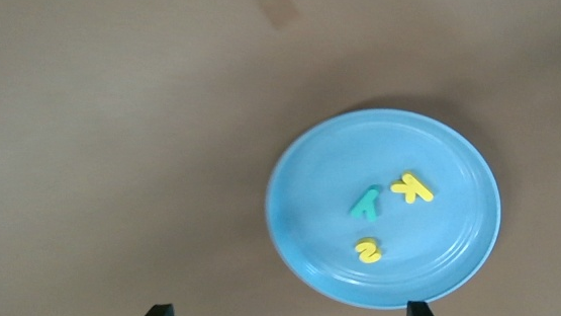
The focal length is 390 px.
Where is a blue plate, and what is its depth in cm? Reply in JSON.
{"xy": [430, 245], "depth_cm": 36.1}
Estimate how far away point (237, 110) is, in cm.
33.8
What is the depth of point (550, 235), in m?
0.347
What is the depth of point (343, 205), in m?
0.356
